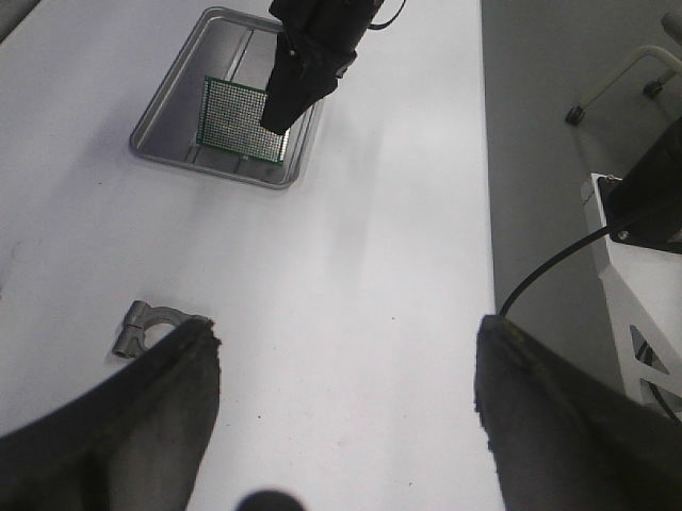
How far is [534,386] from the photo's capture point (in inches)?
3.47

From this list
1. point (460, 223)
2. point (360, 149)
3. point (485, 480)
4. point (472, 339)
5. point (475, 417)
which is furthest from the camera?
point (360, 149)

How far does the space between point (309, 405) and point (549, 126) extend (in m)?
1.89

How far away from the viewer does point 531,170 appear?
1.82 metres

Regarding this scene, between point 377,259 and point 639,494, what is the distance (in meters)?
0.37

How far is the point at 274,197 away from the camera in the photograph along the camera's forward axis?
1.480 ft

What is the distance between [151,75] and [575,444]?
0.52 metres

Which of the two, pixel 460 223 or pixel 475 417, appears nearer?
pixel 475 417

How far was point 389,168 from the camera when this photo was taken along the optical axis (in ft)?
1.63

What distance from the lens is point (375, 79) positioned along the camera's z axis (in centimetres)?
57.4

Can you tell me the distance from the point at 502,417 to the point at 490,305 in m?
0.33

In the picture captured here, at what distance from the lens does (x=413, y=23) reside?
2.142ft

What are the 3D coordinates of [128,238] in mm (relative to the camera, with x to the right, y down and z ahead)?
(-164, 5, 402)

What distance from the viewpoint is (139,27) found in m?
0.56

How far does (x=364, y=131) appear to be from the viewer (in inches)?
20.52

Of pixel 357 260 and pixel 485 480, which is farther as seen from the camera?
pixel 357 260

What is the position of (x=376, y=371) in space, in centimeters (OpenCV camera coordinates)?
(2.5, 9.9, 37.2)

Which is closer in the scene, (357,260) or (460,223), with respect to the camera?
(357,260)

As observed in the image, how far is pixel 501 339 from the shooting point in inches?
4.05

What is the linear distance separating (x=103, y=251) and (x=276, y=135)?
0.593 ft

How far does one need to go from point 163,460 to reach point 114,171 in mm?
395

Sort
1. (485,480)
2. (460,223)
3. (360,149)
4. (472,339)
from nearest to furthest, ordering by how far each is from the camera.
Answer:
1. (485,480)
2. (472,339)
3. (460,223)
4. (360,149)

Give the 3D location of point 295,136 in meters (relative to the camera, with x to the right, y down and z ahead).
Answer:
(-0.044, -0.090, 0.496)
